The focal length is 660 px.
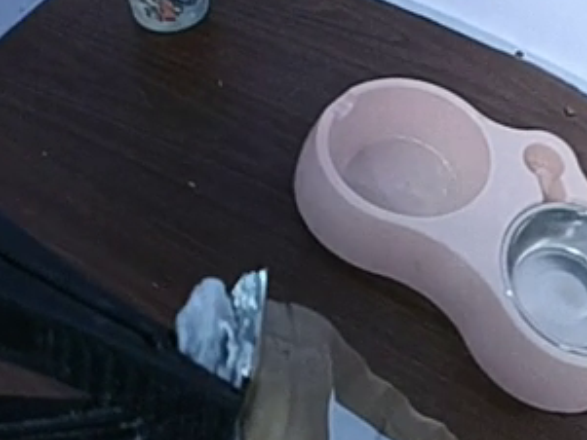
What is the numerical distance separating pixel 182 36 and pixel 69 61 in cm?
10.9

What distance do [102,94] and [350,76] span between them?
0.22m

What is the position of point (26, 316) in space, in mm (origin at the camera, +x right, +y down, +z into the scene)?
(-37, 13, 87)

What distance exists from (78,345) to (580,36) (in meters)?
0.62

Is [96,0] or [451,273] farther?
[96,0]

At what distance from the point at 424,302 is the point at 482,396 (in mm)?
79

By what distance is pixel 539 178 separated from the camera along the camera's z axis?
0.47 metres

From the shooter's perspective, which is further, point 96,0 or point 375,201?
point 96,0

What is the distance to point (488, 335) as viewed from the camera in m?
0.43

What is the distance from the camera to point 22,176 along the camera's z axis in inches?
20.10

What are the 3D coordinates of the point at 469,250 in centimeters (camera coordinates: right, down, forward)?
(11.7, 1.9, 43.1)

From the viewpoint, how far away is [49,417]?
108 mm

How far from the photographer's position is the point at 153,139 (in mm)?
536

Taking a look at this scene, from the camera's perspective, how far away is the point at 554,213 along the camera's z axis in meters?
0.46

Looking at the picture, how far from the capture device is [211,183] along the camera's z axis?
514 millimetres

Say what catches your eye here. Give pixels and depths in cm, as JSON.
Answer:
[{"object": "pink double bowl", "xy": [480, 240], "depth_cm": 43.5}]

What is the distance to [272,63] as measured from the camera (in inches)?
23.24

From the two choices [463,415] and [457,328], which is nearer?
[463,415]
